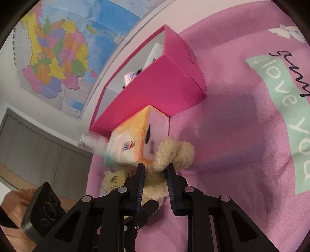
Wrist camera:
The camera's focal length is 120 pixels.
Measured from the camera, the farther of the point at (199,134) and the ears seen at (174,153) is the point at (199,134).
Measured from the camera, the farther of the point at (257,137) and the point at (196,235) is the point at (257,137).
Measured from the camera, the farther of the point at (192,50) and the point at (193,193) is the point at (192,50).
